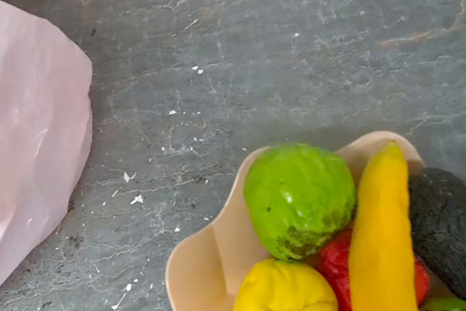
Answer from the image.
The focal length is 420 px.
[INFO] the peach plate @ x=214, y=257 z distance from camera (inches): 12.0
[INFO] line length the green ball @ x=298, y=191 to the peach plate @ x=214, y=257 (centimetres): 8.3
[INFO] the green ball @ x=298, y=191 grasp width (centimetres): 6.9
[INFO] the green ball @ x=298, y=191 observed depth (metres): 0.259
